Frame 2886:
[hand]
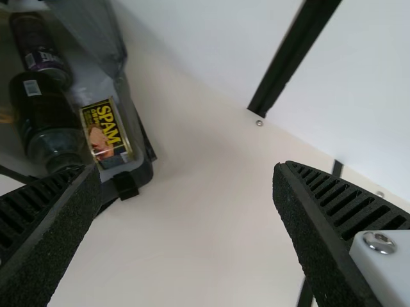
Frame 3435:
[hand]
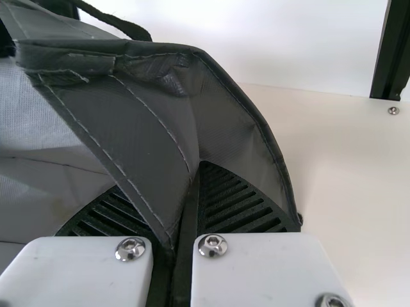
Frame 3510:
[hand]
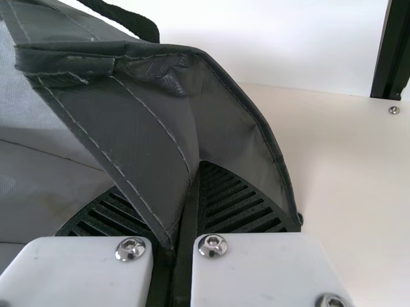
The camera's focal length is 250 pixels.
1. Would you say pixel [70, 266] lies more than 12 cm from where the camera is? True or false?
False.
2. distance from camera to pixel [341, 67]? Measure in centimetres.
37.0 cm.
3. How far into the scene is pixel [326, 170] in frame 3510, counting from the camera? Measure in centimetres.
37.9 cm.
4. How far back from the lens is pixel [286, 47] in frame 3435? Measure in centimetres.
38.3 cm.
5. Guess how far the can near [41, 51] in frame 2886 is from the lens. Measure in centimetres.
36.8 cm.
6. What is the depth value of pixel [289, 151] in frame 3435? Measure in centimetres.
41.6 cm.
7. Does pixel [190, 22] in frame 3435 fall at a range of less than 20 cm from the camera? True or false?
False.
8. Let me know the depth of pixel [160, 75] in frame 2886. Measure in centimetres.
49.0 cm.
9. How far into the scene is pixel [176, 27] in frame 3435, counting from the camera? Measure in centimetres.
45.0 cm.
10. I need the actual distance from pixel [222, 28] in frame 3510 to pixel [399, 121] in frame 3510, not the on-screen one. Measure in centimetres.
30.4 cm.
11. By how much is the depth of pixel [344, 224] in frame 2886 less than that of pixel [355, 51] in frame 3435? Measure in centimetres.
26.3 cm.
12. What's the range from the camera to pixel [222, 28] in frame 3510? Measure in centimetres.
40.5 cm.
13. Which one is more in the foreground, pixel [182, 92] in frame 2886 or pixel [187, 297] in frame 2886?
Pixel [187, 297] in frame 2886.
